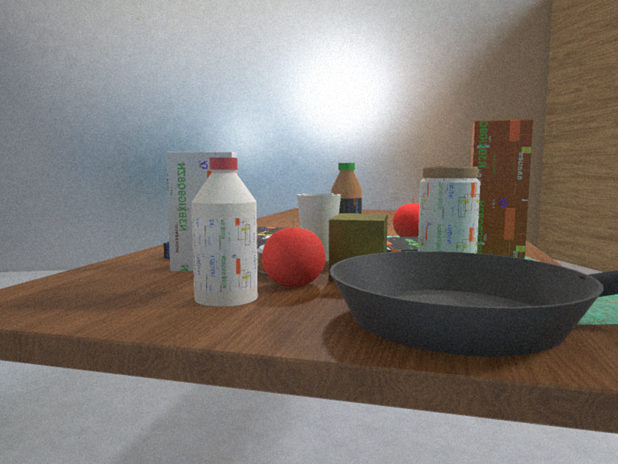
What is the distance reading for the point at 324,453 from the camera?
4.619ft

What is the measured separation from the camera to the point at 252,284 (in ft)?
1.693

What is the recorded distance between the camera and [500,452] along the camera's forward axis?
4.649 ft

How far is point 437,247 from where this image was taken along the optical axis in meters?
0.619

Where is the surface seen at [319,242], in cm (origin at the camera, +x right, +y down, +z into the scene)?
(1.3, 1.3, 57.5)

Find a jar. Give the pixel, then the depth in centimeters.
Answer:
[449, 209], 60.8 centimeters

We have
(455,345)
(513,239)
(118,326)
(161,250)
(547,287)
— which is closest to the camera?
(455,345)

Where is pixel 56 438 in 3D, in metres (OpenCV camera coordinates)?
(-0.787, 0.641, 1.487)

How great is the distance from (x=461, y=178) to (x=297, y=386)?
368mm

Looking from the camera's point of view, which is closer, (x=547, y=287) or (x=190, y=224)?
(x=547, y=287)

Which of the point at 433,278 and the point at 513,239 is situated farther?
the point at 513,239

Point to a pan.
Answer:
(468,288)

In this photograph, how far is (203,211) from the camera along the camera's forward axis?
49.1cm

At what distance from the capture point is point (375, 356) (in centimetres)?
36.5

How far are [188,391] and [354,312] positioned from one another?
155.2 centimetres

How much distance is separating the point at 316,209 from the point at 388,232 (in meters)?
0.413

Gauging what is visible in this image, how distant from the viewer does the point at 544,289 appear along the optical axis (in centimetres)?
48.4

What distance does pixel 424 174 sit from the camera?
63.5 centimetres

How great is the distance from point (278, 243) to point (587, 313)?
330mm

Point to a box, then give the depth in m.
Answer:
[356,237], 0.602 m
